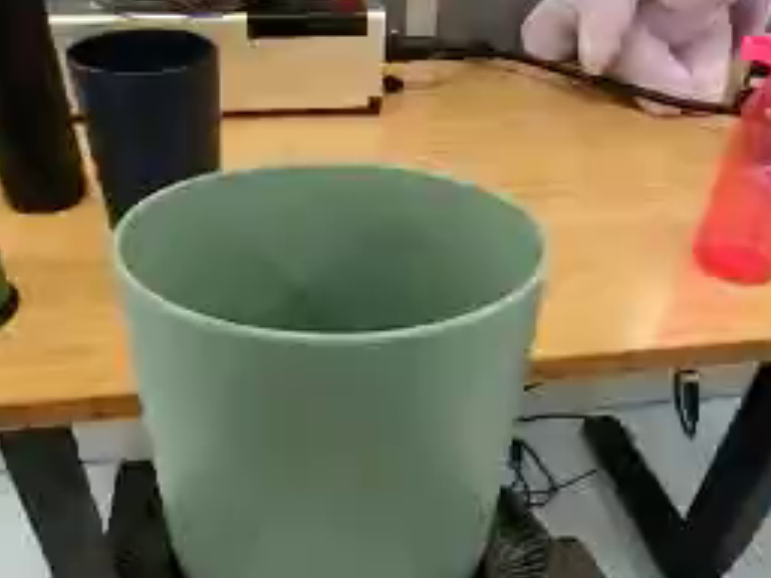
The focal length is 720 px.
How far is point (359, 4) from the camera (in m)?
0.731
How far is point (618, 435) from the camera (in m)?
1.334
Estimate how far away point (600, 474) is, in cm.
128.3
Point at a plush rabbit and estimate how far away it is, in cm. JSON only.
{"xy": [658, 10], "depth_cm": 75.5}
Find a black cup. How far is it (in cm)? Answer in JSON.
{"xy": [143, 79], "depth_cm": 39.0}
